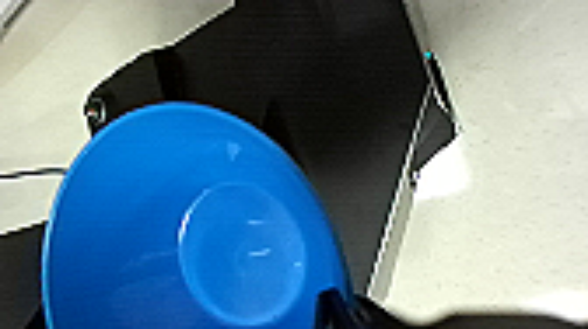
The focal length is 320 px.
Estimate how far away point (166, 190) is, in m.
0.181
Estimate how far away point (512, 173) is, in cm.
61.2
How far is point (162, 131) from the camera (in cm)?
15.7
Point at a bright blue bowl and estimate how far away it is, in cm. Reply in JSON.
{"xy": [190, 243], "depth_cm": 18.9}
